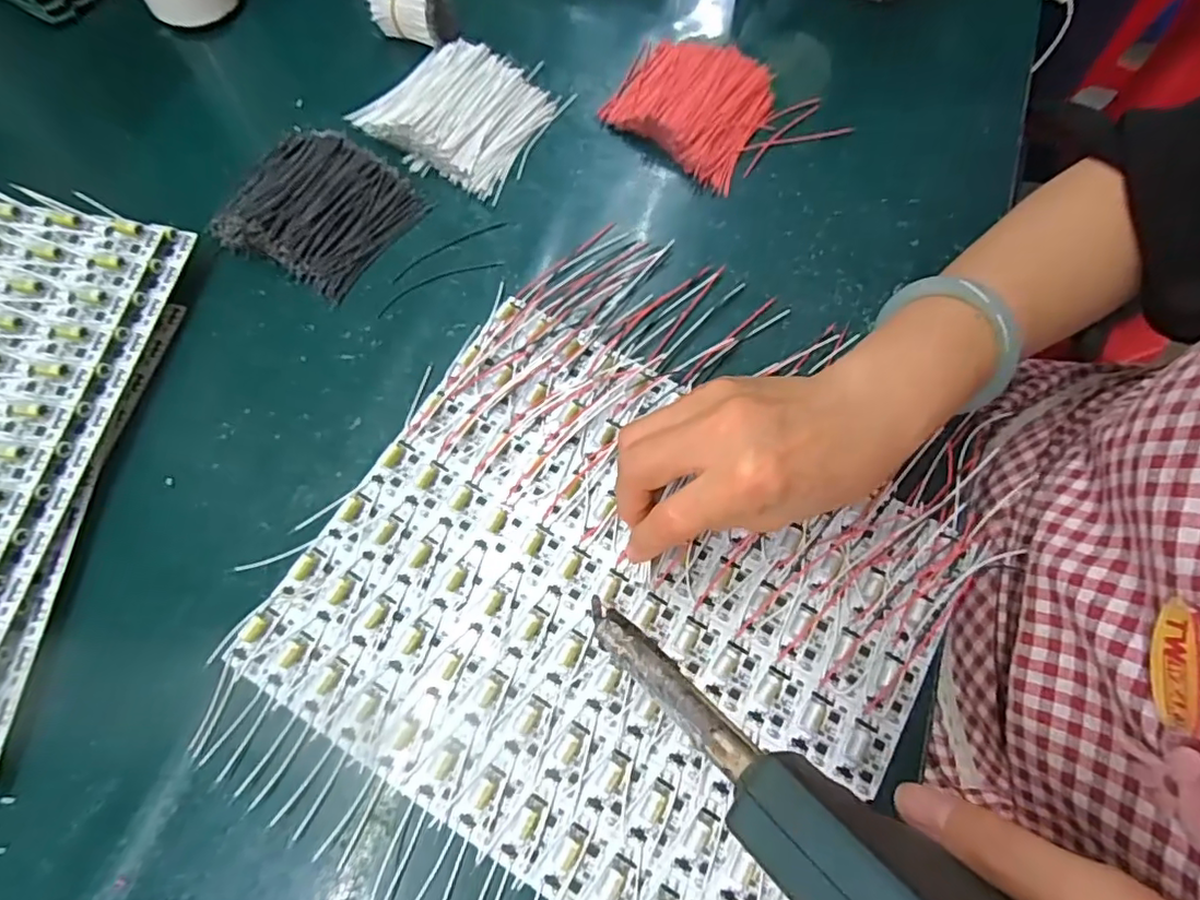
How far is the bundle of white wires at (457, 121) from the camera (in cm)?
39.6
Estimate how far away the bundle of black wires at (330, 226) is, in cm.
37.0
